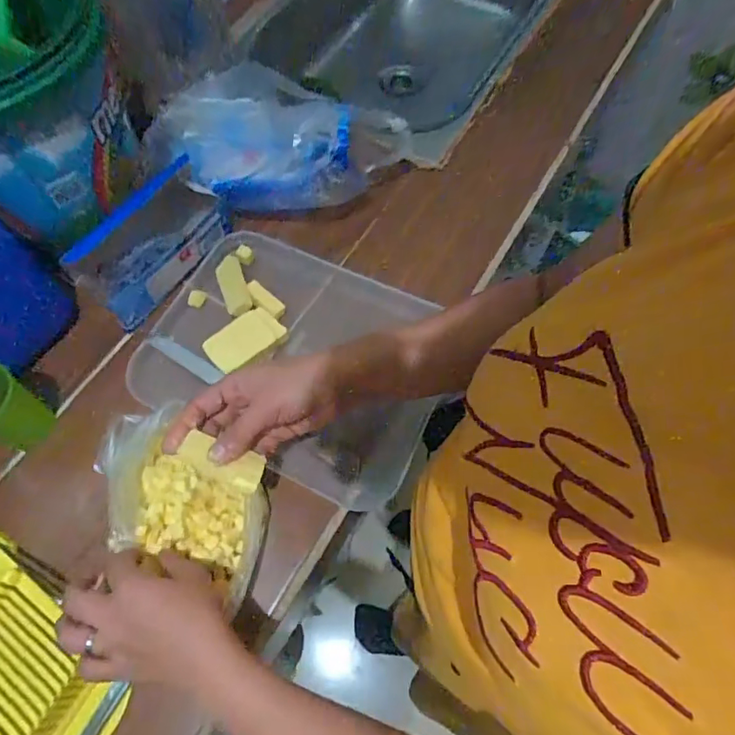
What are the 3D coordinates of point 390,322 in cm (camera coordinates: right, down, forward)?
(2.5, -5.5, 62.0)

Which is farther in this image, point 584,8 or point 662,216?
point 584,8

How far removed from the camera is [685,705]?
0.201m

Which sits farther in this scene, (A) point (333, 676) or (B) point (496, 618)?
(A) point (333, 676)

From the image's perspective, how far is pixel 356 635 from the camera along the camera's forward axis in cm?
124.7

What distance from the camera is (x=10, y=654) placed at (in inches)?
16.09

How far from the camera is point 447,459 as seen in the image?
0.392 meters

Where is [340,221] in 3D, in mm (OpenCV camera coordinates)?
(-35, -182, 631)

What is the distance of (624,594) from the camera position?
0.744 ft

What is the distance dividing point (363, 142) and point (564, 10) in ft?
1.334

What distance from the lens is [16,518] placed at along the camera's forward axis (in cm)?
48.4

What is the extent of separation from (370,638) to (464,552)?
104.2 centimetres

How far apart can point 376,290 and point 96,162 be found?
1.058 feet

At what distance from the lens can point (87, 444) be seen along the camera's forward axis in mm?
528

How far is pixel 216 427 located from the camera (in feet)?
1.360

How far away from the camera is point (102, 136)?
0.482 m

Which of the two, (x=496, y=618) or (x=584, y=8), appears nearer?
(x=496, y=618)

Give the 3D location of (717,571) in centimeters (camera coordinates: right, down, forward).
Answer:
(13.0, 7.6, 20.2)

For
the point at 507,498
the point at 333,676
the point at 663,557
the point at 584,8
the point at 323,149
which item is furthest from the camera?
the point at 333,676

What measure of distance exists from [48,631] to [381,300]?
45.8 cm

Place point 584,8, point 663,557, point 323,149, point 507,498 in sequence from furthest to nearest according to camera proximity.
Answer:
point 584,8, point 323,149, point 507,498, point 663,557

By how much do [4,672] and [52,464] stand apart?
0.619 ft

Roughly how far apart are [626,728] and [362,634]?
1.158 meters
